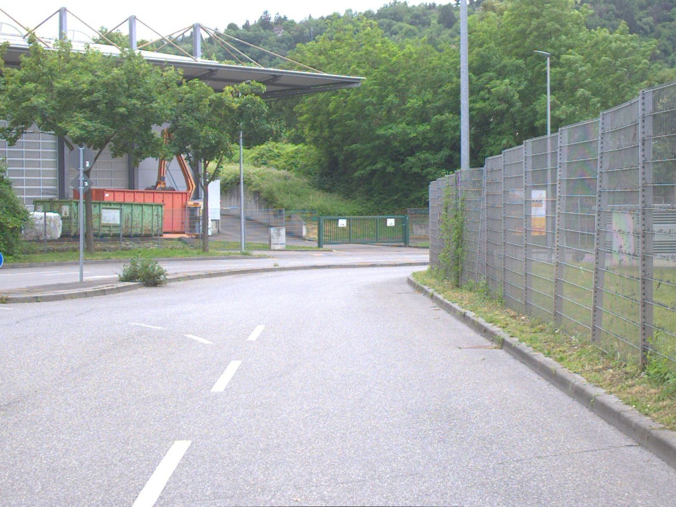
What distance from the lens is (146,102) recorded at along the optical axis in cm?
5704

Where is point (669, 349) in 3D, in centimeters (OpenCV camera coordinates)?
(280, 81, 1225)

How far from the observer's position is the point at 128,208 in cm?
6972

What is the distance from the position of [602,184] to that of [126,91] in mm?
42804

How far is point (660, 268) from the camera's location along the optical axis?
41.2 feet

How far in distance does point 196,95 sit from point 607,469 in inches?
2298

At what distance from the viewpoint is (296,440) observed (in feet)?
33.4

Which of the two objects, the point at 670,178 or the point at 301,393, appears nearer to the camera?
the point at 670,178

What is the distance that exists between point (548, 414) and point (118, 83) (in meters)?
47.1

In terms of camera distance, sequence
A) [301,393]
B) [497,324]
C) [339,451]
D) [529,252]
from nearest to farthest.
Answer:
[339,451] → [301,393] → [497,324] → [529,252]

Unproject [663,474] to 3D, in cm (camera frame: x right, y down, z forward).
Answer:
(199, 135, 889)

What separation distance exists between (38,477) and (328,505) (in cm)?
190

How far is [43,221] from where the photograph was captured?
56.1m

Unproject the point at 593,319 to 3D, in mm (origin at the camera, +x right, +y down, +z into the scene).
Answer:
(2836, 730, 16061)

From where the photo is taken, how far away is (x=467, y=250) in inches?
1206

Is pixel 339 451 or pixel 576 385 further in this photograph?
pixel 576 385

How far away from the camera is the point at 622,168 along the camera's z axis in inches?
581

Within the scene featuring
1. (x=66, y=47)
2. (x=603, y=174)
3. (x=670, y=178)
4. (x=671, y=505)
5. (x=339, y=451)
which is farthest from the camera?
(x=66, y=47)

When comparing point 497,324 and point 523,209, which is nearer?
point 497,324

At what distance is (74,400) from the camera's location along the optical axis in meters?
12.3

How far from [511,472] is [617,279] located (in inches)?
247

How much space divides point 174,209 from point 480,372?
192 ft

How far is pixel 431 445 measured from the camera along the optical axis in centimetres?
1009
